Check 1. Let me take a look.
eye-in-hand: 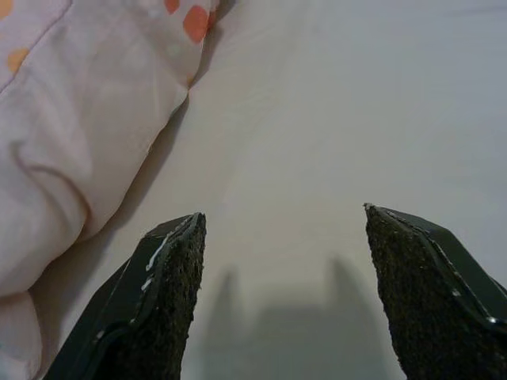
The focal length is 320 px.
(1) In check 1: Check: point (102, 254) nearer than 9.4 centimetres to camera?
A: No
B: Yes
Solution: A
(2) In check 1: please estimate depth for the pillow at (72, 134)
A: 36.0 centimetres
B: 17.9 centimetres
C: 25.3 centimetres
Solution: B
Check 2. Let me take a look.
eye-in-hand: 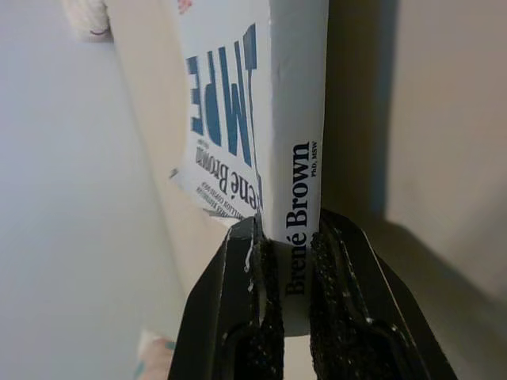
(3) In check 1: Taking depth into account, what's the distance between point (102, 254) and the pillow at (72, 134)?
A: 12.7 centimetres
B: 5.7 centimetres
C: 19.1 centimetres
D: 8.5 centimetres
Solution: D
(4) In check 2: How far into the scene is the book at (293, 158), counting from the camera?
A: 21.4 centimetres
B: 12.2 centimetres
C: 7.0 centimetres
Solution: C
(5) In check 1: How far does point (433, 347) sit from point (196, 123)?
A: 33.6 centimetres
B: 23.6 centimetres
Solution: B
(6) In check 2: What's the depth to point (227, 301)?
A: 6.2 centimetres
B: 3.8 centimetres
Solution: A
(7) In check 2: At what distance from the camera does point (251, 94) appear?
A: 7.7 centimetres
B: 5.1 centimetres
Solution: A
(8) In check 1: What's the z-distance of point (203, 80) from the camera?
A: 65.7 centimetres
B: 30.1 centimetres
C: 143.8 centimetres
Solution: B
